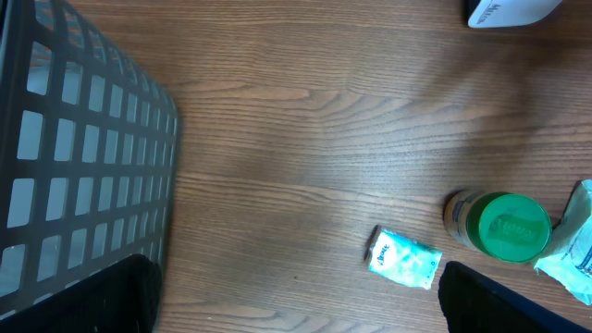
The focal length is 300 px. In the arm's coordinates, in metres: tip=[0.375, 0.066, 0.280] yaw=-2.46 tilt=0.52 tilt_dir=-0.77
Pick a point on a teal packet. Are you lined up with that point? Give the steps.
Teal packet: at (403, 260)
Spot straight below the gripper: (311, 207)
Gap right in the image: about 0.107 m
Gap up in the image: about -0.057 m
Image right, in the arm's axes = (cos(yaw), sin(yaw)) = (cos(-2.46), sin(-2.46)) = (-0.777, -0.630)
Image up, in the arm's axes = (-sin(yaw), cos(yaw)) = (0.630, -0.777)
Move = gap right * image right + gap up * image up = 0.107 * (-0.777, -0.630) + (-0.057) * (0.630, -0.777) = (-0.119, -0.023) m
New position = tip + move = (0.375, 0.066) + (-0.119, -0.023) = (0.256, 0.043) m
Distance to move = sqrt((-0.119)^2 + (-0.023)^2) = 0.121 m
Lined up (within 0.02 m)? 0.121 >= 0.02, so no
